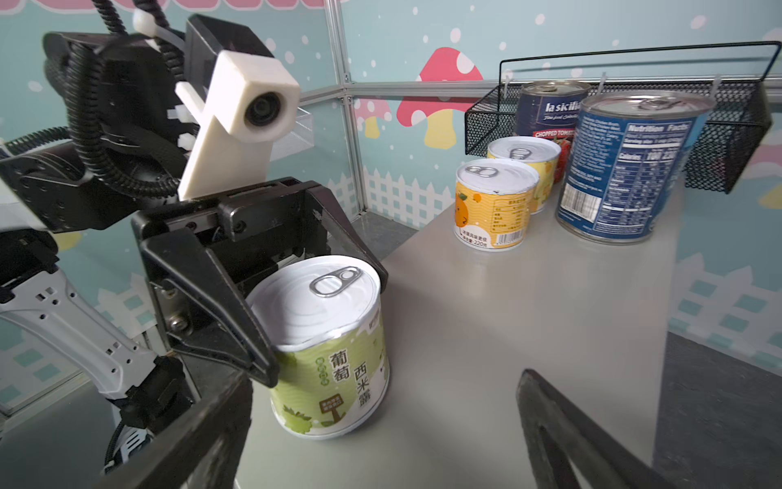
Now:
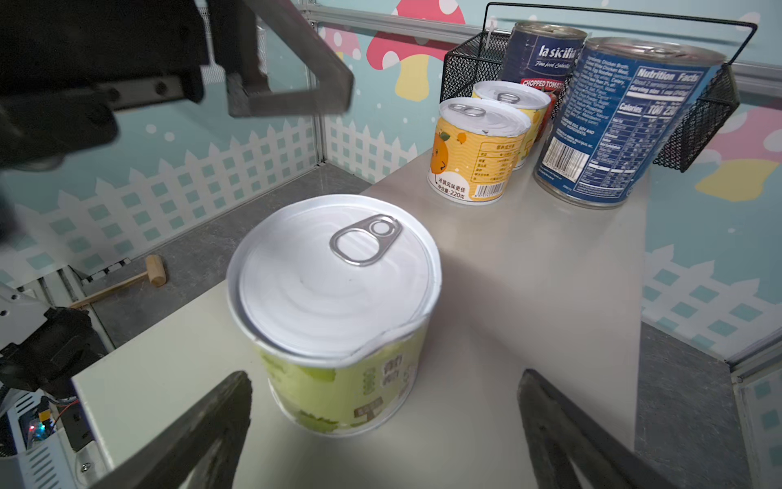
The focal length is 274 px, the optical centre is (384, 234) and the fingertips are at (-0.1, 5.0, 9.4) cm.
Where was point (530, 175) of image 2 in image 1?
[553, 215]
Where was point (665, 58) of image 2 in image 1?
[652, 113]
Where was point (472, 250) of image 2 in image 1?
[494, 291]
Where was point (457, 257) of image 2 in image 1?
[479, 297]
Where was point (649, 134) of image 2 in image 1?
[654, 176]
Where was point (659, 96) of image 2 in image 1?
[654, 145]
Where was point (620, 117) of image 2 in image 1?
[622, 164]
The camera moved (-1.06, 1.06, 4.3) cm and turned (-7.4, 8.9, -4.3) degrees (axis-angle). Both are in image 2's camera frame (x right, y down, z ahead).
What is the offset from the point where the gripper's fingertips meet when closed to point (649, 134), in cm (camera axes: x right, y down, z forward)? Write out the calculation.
Match in image 1: (654, 176)
Lens distortion: small
With the camera's turn undone = (654, 176) rotated by (7.4, -8.9, 4.3) degrees = (591, 165)
Shift in x = 591 - 649 = -58 px
Pixels from centre = 591 - 384 = 207 px
Depth = (focal length · move right - pixels from centre · move ahead) / shift = (274 · (-1.06) - 207 · 4.3) / (-58) = (-290.44 - 890.1) / (-58) = -1180.54 / (-58) = 20.4 cm
Right of the camera ≈ 19.8 cm
Down from the camera ≈ -6.9 cm
From the fingertips = (right, down, depth) - fingertips = (19.8, -6.9, 20.4) - (-0.1, 5.0, 9.4) = (19.9, -11.9, 11.0) cm
Between the fingers? no
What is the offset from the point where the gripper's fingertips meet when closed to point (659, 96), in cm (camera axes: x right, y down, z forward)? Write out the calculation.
Match in image 1: (654, 145)
Lens distortion: small
With the camera's turn undone = (654, 145) rotated by (7.4, -8.9, 4.3) degrees = (596, 136)
Shift in x = 596 - 659 = -63 px
Pixels from centre = 596 - 384 = 212 px
Depth = (focal length · move right - pixels from centre · move ahead) / shift = (274 · (-1.06) - 212 · 4.3) / (-63) = (-290.44 - 911.6) / (-63) = -1202.04 / (-63) = 19.1 cm
Right of the camera ≈ 19.3 cm
Down from the camera ≈ -8.9 cm
From the fingertips = (right, down, depth) - fingertips = (19.3, -8.9, 19.1) - (-0.1, 5.0, 9.4) = (19.4, -13.9, 9.7) cm
Between the fingers? no
